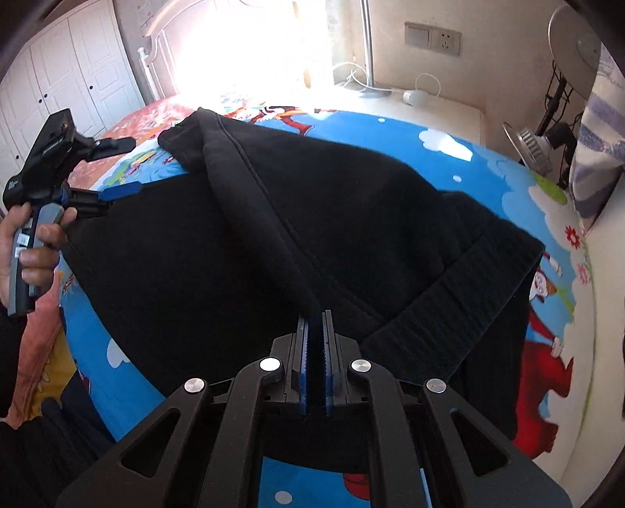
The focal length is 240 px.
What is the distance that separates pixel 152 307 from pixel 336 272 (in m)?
0.178

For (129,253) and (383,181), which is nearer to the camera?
(383,181)

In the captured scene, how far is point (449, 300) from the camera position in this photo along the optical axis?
0.136 meters

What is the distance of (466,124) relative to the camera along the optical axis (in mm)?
430

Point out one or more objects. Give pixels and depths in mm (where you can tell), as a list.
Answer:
- black pants (218, 250): 212 mm
- cartoon-print bed (461, 156): 292 mm
- waistband (453, 297): 137 mm
- long ridge (250, 187)

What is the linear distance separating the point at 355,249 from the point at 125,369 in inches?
9.85

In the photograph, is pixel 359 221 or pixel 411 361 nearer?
pixel 411 361

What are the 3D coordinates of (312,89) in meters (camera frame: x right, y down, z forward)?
(-0.008, -0.575, 0.670)

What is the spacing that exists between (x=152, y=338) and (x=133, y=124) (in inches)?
58.13

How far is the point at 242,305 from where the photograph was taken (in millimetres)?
173

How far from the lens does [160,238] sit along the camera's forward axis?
24.2 centimetres

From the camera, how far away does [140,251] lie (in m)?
0.236

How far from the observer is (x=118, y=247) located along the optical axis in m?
0.245

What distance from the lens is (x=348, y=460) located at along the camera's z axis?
0.320 ft

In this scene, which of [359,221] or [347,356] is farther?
[359,221]

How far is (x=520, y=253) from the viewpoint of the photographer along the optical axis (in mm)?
133

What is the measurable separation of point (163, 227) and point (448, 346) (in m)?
0.311

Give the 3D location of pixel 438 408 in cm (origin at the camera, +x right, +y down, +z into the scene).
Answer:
(3.5, 4.3, 5.2)
